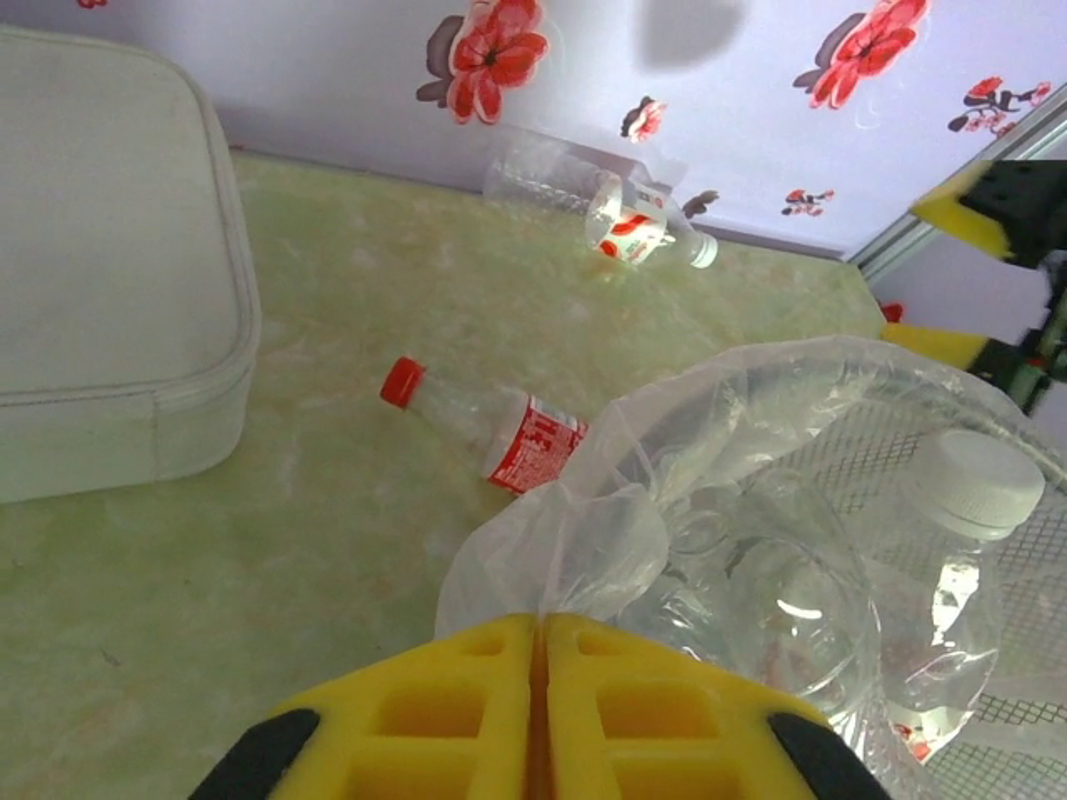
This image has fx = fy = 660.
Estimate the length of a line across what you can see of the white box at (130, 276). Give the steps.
Real size ≈ 23.9 cm
Opposite edges: (130, 49), (130, 482)
Apparent size = 482 - 49 = 433 px
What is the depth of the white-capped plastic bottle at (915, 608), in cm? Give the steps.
Real size ≈ 8.9 cm
Opposite edges: (888, 708), (966, 430)
Apparent size = √((966 - 888)² + (708 - 430)²) = 289 px
Depth = focal length × real size / apparent size = 660 × 8.9 / 289 = 20.3 cm
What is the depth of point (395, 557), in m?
0.385
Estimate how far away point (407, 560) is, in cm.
38.8
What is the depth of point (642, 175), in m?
0.638
